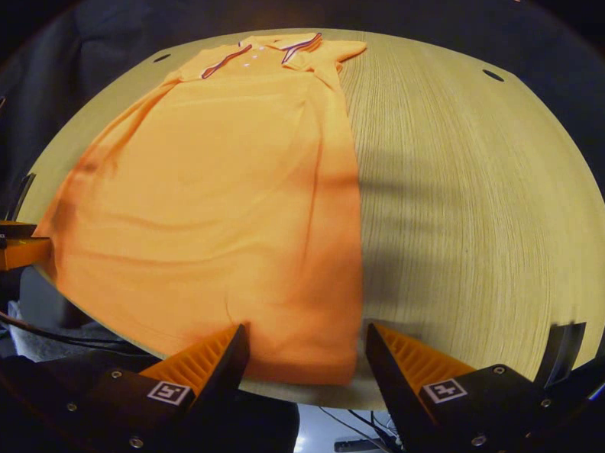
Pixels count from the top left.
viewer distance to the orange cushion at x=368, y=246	orange cushion not visible
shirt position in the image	x=224, y=186
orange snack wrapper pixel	can't see any orange snack wrapper
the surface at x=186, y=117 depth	0.229 m
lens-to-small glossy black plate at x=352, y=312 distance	small glossy black plate not found
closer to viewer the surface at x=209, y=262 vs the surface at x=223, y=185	the surface at x=209, y=262
